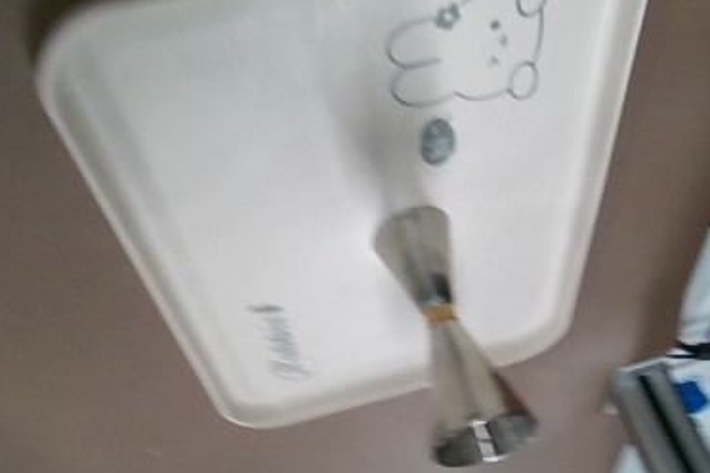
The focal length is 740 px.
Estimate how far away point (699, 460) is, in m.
0.53
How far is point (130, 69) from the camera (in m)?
0.25
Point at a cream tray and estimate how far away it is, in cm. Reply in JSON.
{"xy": [187, 138], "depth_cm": 28.6}
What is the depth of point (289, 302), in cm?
39.1
